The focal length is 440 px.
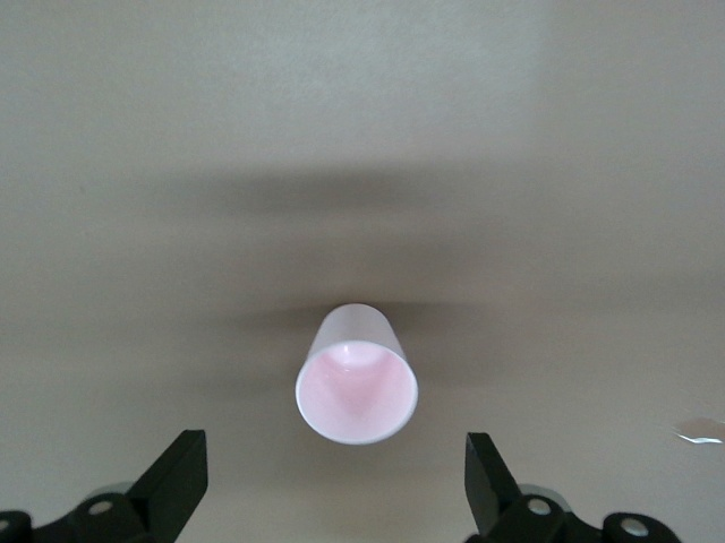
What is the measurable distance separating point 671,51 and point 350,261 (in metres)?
0.259

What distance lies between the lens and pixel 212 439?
382 millimetres

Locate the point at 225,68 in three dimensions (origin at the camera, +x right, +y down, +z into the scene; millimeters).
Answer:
(-91, -135, 283)

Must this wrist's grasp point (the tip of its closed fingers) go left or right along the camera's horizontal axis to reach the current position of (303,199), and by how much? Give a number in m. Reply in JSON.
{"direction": "left", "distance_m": 0.035}

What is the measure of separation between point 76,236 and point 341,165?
19.9 cm

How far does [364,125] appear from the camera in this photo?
11.74 inches

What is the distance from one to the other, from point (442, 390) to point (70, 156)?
33.1 cm

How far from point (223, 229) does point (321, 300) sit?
9.0 centimetres

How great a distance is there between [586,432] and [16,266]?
0.488m

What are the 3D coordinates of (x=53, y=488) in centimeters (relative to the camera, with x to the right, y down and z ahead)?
(-28.1, 19.1, 39.3)

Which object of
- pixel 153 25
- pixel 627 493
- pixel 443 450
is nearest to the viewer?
pixel 153 25

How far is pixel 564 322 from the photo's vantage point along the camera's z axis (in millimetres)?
357

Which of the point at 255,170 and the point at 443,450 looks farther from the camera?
the point at 443,450

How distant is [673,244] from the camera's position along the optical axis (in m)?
0.337

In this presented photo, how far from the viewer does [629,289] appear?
34.9cm

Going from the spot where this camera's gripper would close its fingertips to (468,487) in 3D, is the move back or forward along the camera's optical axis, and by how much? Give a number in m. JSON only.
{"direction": "back", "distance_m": 0.019}

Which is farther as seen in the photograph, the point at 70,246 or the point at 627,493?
the point at 627,493

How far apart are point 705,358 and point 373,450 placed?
0.981 feet

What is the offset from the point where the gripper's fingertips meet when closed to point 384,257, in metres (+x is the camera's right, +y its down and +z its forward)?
(0.024, -0.077, 0.167)

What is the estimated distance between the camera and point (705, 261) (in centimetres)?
34.4

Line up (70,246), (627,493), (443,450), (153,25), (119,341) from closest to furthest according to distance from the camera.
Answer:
(153,25)
(70,246)
(119,341)
(443,450)
(627,493)

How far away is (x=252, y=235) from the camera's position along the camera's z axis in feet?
1.055

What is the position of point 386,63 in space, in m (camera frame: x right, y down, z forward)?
(0.014, -0.139, 0.286)

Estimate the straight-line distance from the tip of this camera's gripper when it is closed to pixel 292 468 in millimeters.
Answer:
265

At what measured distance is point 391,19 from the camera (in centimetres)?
27.7

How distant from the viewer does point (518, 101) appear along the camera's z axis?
0.975ft

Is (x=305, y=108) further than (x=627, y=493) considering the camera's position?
No
